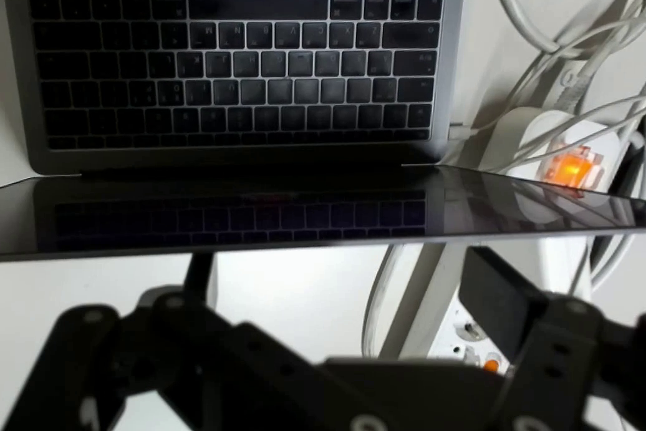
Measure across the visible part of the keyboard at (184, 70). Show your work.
Actual size ≈ 27.5 cm
Endpoints: (37, 69), (435, 73)
Apparent size = √((435 − 37)² + (73 − 69)²) = 398 px
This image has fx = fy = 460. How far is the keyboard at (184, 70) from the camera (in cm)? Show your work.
Depth = focal length × actual size ÷ apparent size = 460 × 27.5 ÷ 398 = 31.8 cm
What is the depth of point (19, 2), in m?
0.291
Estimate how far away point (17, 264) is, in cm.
34.7
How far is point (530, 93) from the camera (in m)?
0.348
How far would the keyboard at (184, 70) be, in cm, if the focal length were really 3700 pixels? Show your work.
Depth = focal length × actual size ÷ apparent size = 3700 × 27.5 ÷ 398 = 255.7 cm
